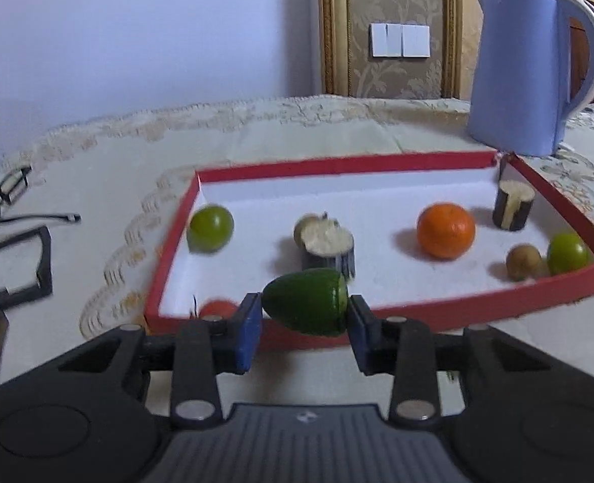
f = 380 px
Query: Is a small brown fruit visible? Yes or no?
Result: Yes
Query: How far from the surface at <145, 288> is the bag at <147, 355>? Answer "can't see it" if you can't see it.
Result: can't see it
